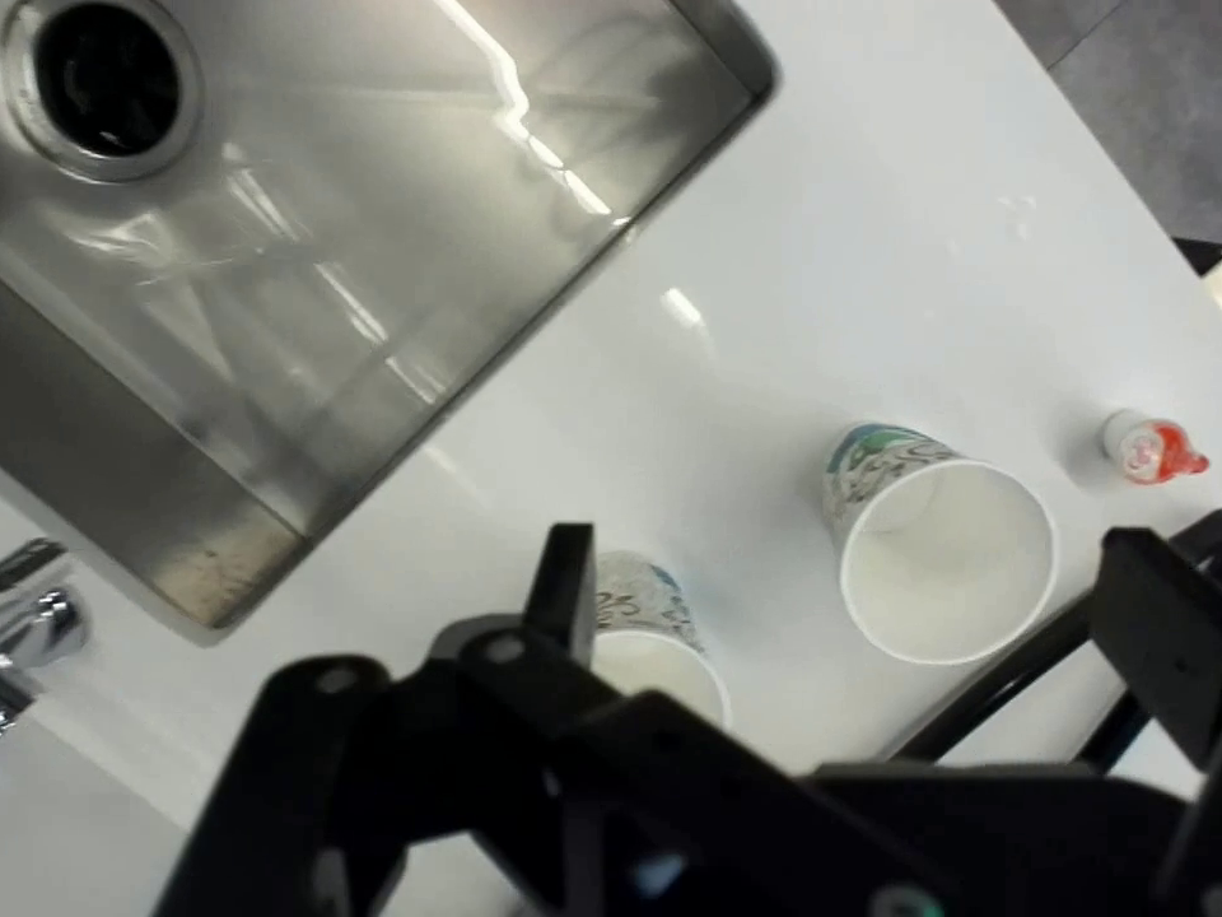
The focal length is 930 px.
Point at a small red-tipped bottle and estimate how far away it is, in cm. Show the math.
Position in the image: (1150, 446)
Endpoints: (1146, 485), (1161, 419)
Span in the image = √((1161 − 1146)² + (485 − 419)²) = 68 px
Actual span ≈ 3.3 cm
Depth = focal length × actual span / span in the image = 930 × 3.3 / 68 = 45.1 cm
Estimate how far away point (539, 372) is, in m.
0.457
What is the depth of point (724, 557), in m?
0.487
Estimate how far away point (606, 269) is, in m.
0.444
